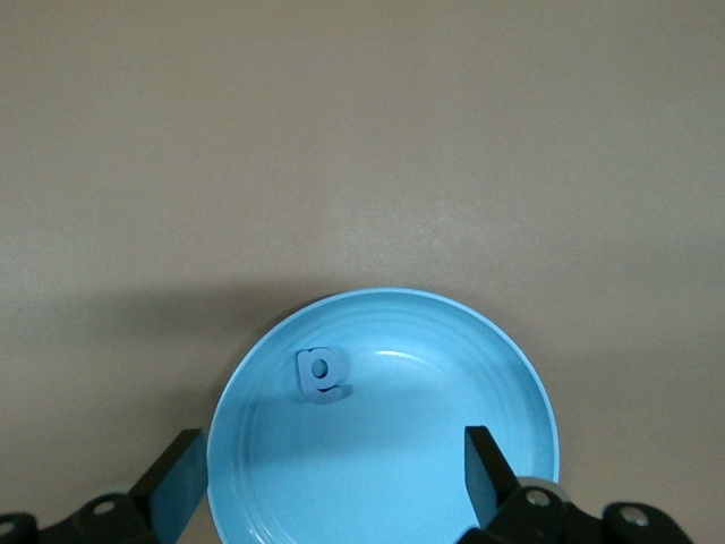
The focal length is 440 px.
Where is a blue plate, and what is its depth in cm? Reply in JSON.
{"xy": [335, 441], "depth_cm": 26.0}
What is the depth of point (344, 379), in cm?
26.0
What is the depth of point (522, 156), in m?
0.275
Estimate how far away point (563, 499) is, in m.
0.105
